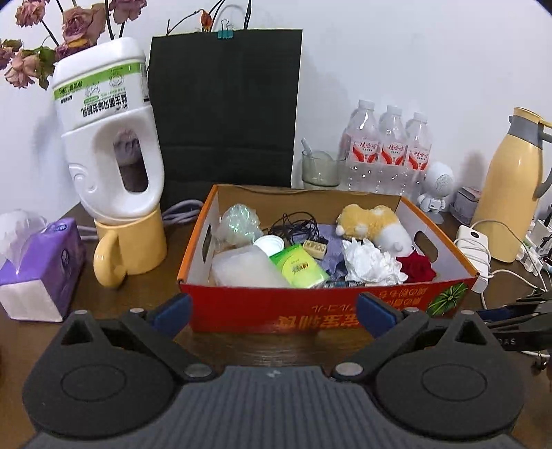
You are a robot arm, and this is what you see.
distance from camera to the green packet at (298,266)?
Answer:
Estimated at 29.6 cm.
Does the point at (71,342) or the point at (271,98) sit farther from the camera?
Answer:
Probably the point at (271,98).
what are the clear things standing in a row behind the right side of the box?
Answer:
They're clear plastic bottles with red and white labels.
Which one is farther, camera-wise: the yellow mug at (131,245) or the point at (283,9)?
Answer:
Farther: the point at (283,9)
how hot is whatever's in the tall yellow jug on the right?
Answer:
Can't tell its temperature from a photo.
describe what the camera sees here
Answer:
A dark tabletop with an open red cardboard box full of small odds and ends, surrounded by bottles, a mug, a jug and cables, with two black gripper fingers in the foreground.
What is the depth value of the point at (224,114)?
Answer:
Looks like 37.0 cm.
